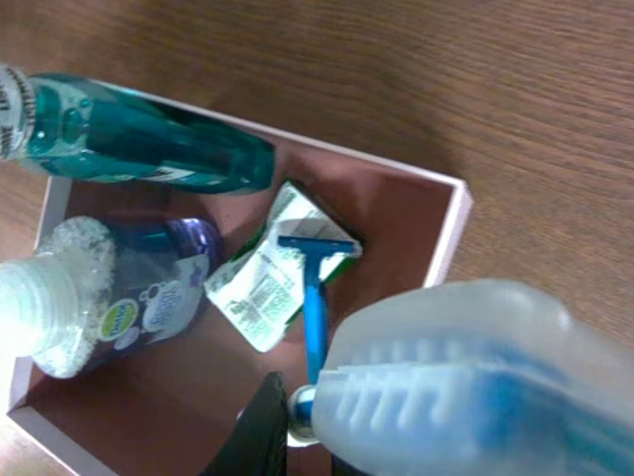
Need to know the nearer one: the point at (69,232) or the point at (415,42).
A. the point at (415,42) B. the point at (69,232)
B. the point at (69,232)
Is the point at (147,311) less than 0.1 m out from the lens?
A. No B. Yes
A. No
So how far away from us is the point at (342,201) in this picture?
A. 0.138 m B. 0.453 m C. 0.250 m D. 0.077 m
C. 0.250 m
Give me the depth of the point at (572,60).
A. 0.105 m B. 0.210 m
B. 0.210 m
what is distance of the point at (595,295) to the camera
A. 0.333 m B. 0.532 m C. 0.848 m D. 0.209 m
D. 0.209 m
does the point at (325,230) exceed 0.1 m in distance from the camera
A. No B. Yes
B. Yes
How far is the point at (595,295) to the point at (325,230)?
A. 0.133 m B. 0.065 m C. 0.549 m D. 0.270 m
A. 0.133 m
